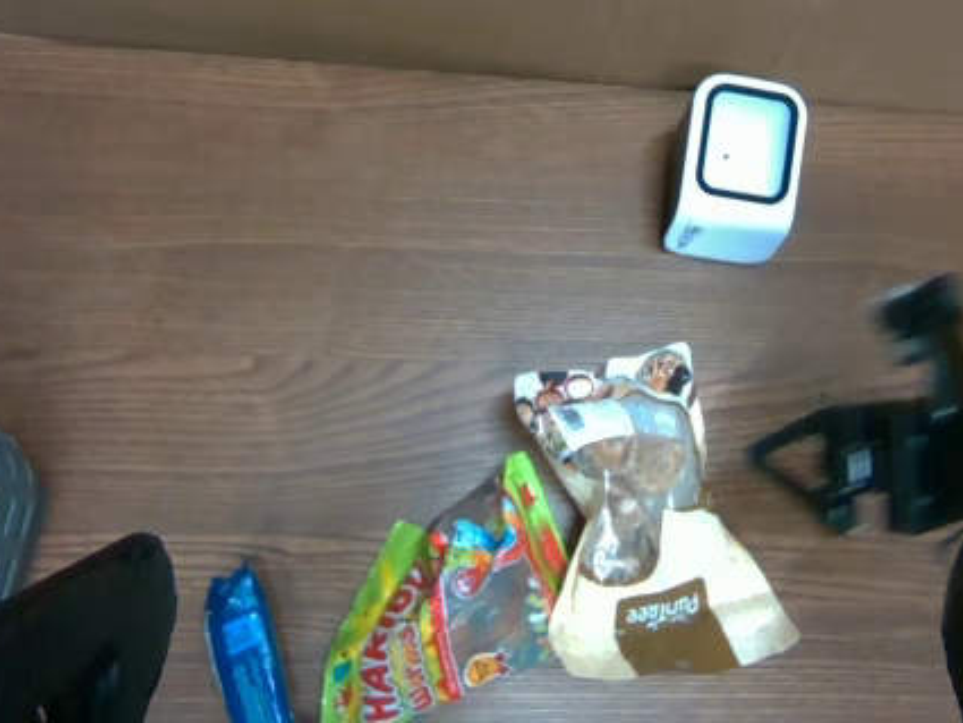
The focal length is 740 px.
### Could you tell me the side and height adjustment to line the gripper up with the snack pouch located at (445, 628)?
2.6 inches left and 11.5 inches down should do it.

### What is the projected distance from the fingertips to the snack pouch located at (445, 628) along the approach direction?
9.6 inches more.

